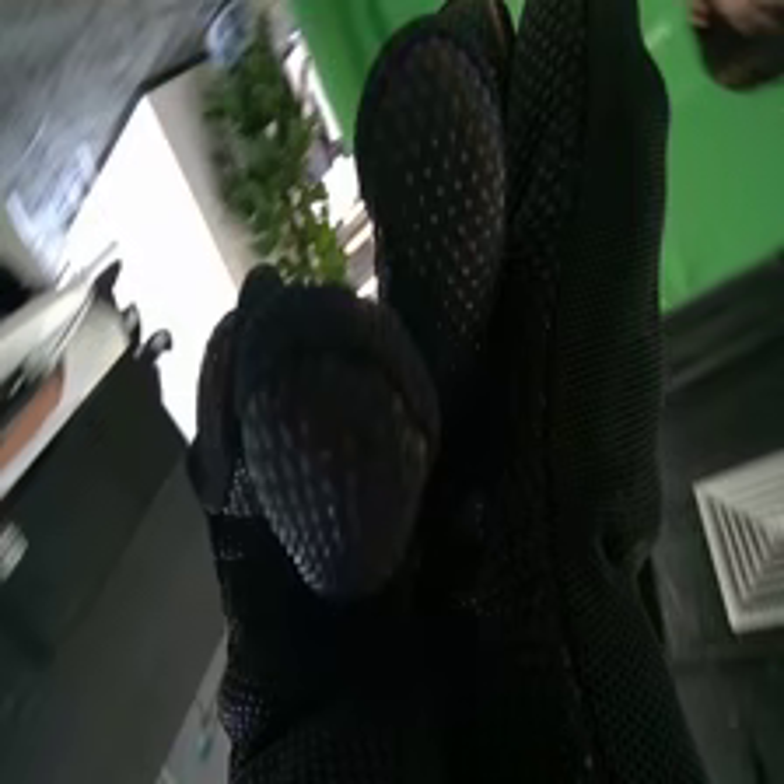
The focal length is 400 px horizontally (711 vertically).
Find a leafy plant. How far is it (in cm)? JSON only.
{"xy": [281, 148], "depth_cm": 283.6}
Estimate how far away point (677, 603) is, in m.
2.210
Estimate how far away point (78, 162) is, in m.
2.533
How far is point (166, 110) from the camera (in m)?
2.720
